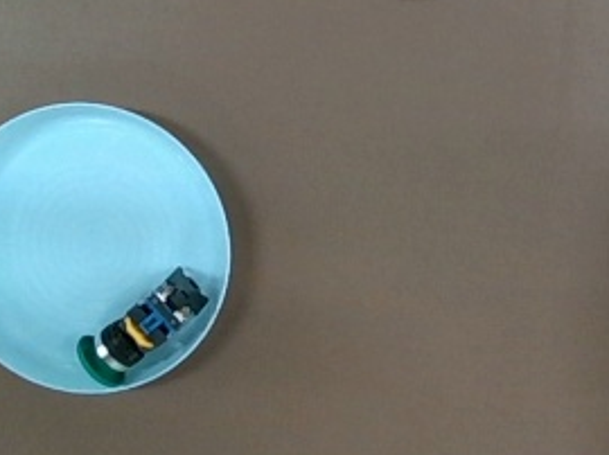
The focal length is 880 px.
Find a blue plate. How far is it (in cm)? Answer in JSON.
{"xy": [73, 210], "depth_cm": 56.3}
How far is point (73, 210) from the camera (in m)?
0.56
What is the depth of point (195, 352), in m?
0.57
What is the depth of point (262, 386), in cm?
57.0
